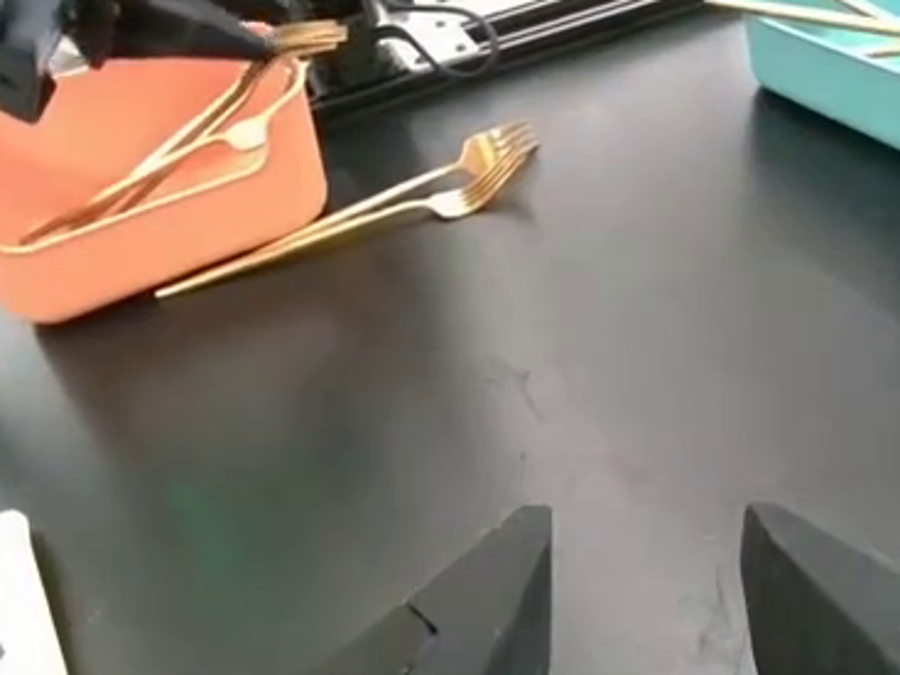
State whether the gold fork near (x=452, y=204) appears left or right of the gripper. left
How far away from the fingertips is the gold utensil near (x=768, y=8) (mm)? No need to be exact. around 432 mm
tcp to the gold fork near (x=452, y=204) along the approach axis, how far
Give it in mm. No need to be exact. around 374 mm
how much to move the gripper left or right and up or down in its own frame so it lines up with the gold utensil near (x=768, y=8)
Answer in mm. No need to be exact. right 101 mm / up 108 mm
